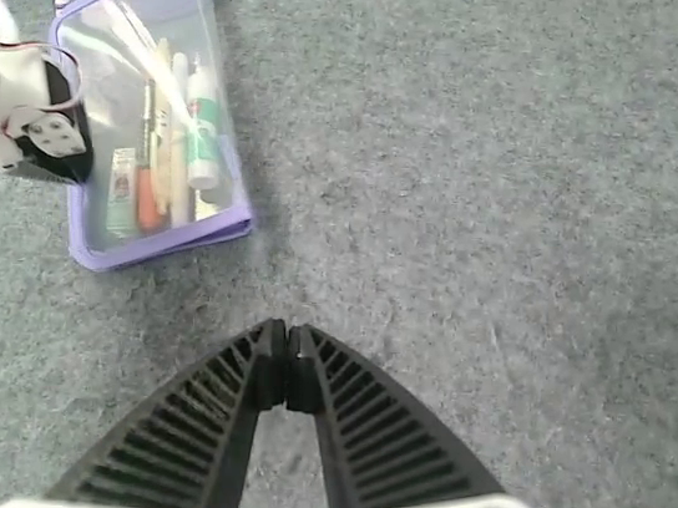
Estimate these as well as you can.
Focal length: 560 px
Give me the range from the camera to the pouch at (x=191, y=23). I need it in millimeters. The z-distance from the camera to the pouch at (x=191, y=23) is 415 millimeters.
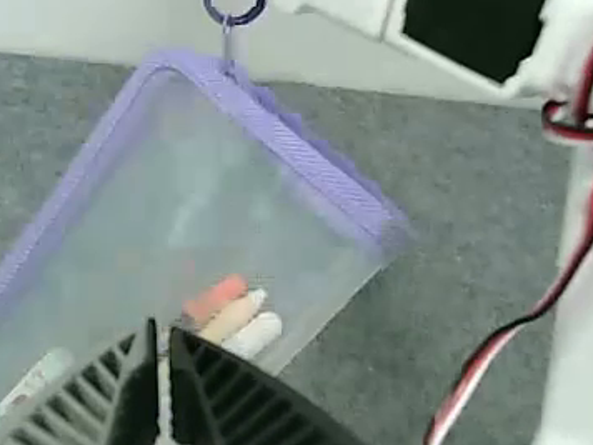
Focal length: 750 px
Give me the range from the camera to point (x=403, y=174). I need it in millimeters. The z-distance from the camera to point (x=403, y=174) is 606 millimeters.
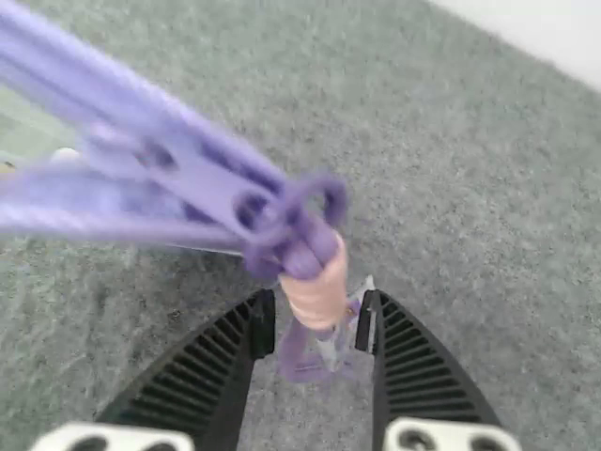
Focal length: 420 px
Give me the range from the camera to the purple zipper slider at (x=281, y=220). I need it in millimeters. The z-distance from the camera to the purple zipper slider at (x=281, y=220) is 100 millimeters.
